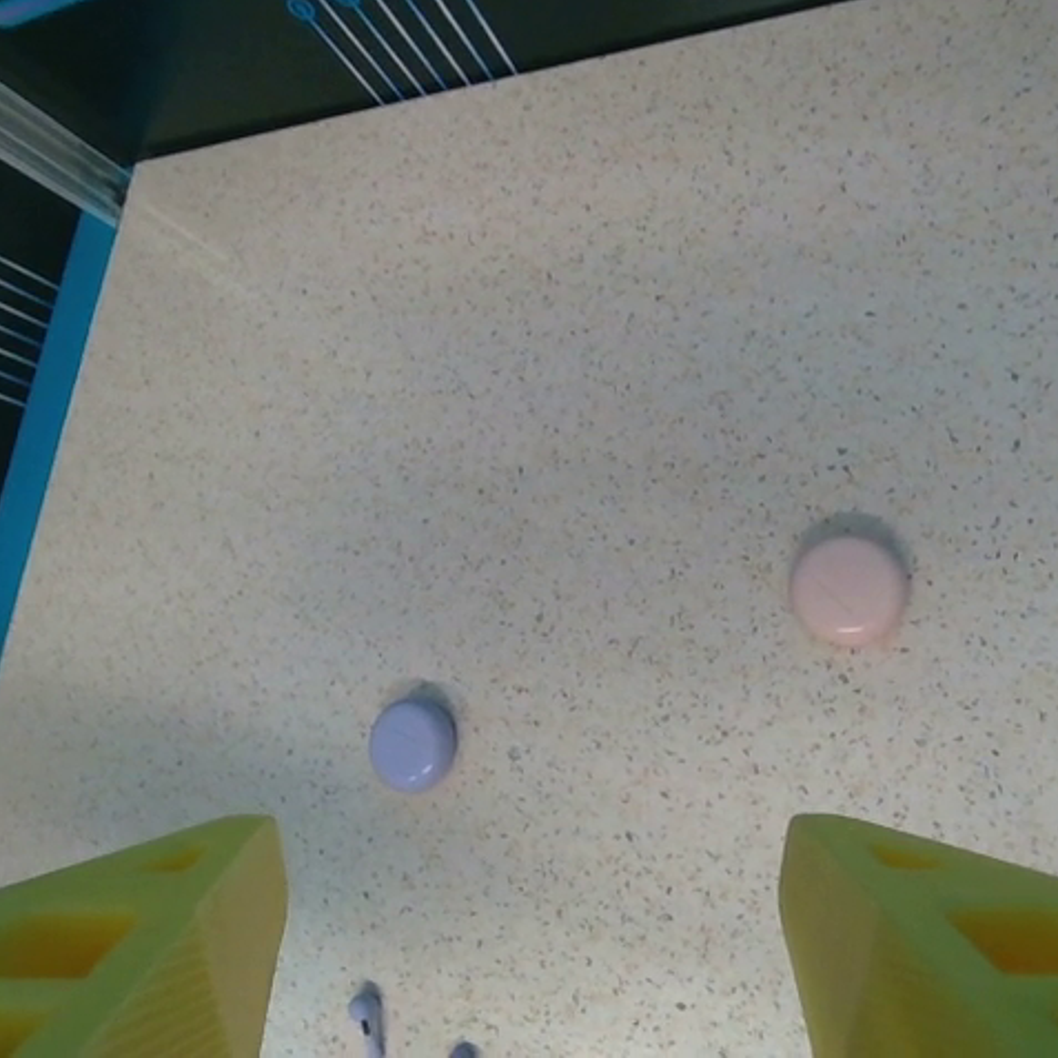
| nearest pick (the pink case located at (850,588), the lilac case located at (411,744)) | The pink case |
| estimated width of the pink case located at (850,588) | 4.8cm |
